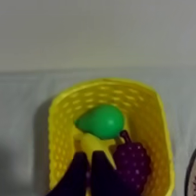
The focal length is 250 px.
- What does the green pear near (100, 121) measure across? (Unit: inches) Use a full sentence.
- A gripper closing on the green pear near (100, 121) needs an opening of about 3.0 inches.
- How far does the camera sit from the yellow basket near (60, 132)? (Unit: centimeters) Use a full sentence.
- The camera is separated from the yellow basket near (60, 132) by 41.8 centimeters.
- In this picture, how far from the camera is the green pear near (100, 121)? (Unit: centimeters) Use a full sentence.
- Seen from the camera, the green pear near (100, 121) lies at a depth of 42.8 centimeters.
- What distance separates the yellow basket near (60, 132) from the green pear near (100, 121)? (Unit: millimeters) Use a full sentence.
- Taking depth into account, the yellow basket near (60, 132) and the green pear near (100, 121) are 72 millimeters apart.
